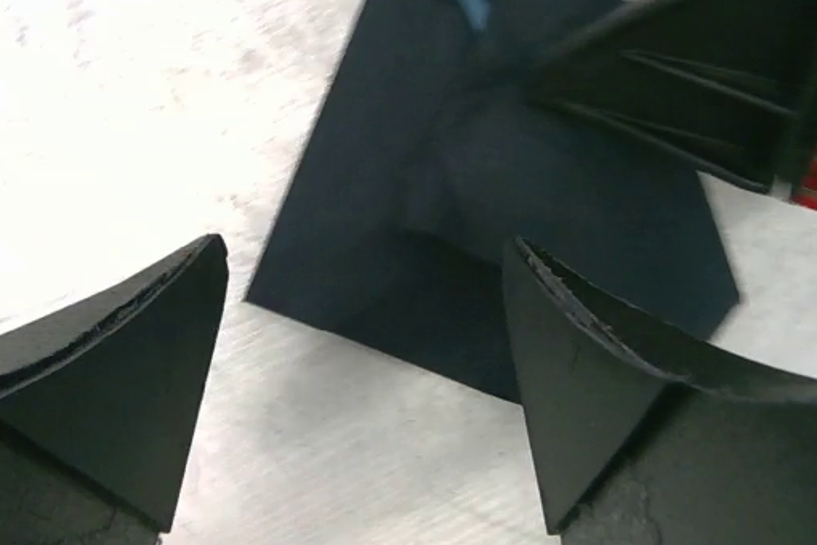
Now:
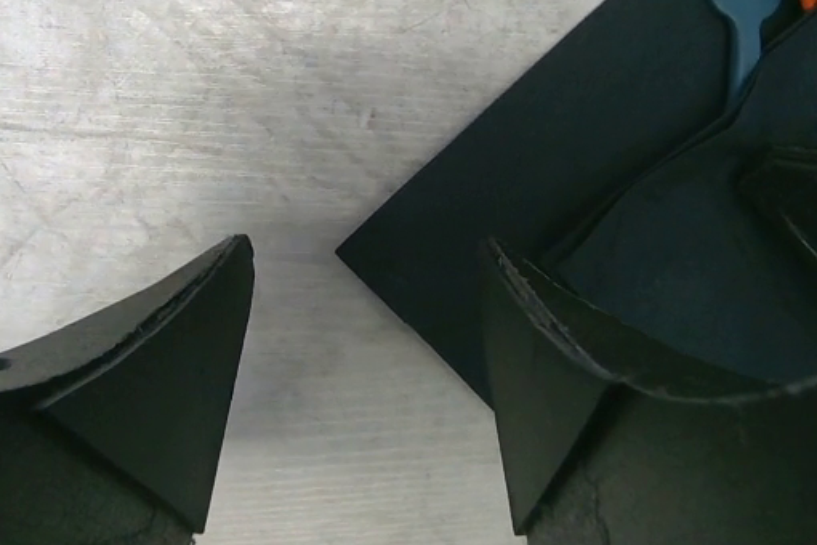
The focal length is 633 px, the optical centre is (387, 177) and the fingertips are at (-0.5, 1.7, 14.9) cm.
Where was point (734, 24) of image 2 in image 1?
out of view
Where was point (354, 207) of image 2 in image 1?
[251, 267]
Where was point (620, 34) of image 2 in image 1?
[376, 54]
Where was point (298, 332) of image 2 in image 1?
[254, 380]
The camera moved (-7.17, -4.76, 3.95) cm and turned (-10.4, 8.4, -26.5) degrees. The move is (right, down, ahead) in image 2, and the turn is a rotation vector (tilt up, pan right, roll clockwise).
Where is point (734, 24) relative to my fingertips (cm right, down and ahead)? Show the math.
In image 1: out of view, so can't triangulate
Depth by eye ≈ 17.5 cm
Right of the camera = (x − centre x) × depth ÷ focal length = (734 − 387) × 17.5 ÷ 633 = 9.6 cm
Down from the camera = (y − centre y) × depth ÷ focal length = (24 − 177) × 17.5 ÷ 633 = -4.2 cm
From the fingertips = (right, down, depth) − fingertips = (9.6, -4.2, 17.5) − (-0.5, 1.7, 14.9) = (10.1, -5.9, 2.6) cm
Is that point where the fingertips would close? no
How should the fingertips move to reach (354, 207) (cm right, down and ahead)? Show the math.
In image 1: (251, 267)
Lens distortion: small
Without the rotation = (251, 267) rotated by (10.4, -8.4, 26.5) degrees = (152, 62)
Parallax in x = 152 − 354 = -202 px
Pixels from centre = 152 − 387 = -235 px
Depth = (focal length × move right − pixels from centre × move ahead) ÷ parallax = (633 × (-7.17) − (-235) × 3.95) ÷ (-202) = (-4538.61 − (-928.25)) ÷ (-202) = -3610.36 ÷ (-202) = 17.9 cm
Right of the camera = (x − centre x) × depth ÷ focal length = (354 − 387) × 17.9 ÷ 633 = -0.9 cm
Down from the camera = (y − centre y) × depth ÷ focal length = (207 − 177) × 17.9 ÷ 633 = 0.8 cm
From the fingertips = (right, down, depth) − fingertips = (-0.9, 0.8, 17.9) − (-0.5, 1.7, 14.9) = (-0.4, -0.9, 3.0) cm
Is that point where the fingertips would close? no
